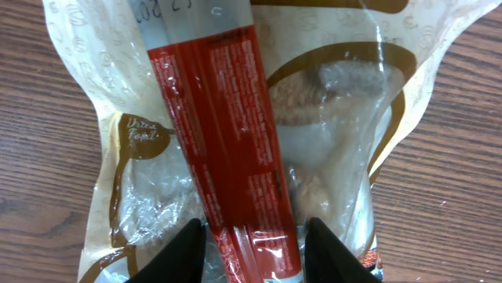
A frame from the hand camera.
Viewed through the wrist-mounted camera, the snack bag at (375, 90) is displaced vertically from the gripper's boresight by 2 inches up.
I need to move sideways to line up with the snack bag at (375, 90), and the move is 2 inches right.
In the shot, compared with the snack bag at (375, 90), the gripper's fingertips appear lower.
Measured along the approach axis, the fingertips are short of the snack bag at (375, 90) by 1 inch.
